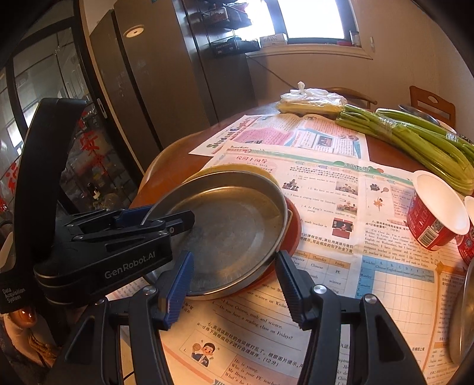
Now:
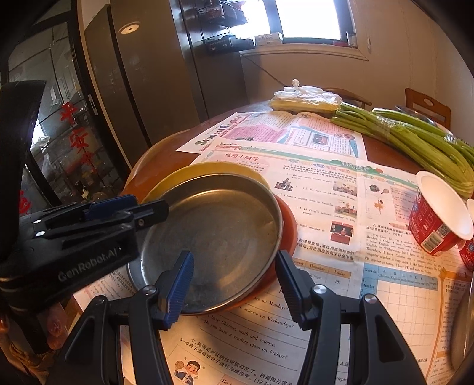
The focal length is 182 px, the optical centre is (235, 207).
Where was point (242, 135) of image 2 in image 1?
[251, 138]
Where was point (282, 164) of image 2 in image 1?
[289, 166]
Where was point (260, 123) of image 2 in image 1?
[268, 126]
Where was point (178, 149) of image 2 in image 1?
[190, 152]
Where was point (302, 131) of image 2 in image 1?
[307, 133]
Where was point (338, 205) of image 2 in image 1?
[340, 204]
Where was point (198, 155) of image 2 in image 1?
[211, 157]
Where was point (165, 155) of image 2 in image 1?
[178, 158]
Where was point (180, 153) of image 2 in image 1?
[193, 156]
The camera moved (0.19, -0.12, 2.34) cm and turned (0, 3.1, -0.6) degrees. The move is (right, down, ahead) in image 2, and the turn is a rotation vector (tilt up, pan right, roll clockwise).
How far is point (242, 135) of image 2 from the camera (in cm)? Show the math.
Same point in image 1: (251, 138)
Lens distortion: small
With the camera's turn undone = (251, 138) rotated by (0, -3.1, 0.6) degrees = (242, 138)
Parallax in y = 138 − 135 = 3 px, too small to triangulate
Estimated depth ≈ 36.4 cm
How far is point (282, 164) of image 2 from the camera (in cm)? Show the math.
Same point in image 1: (289, 166)
Lens distortion: small
With the camera's turn undone = (289, 166) rotated by (0, -3.1, 0.6) degrees = (279, 167)
Parallax in x = 279 − 282 = -3 px, too small to triangulate
Estimated depth ≈ 26.8 cm
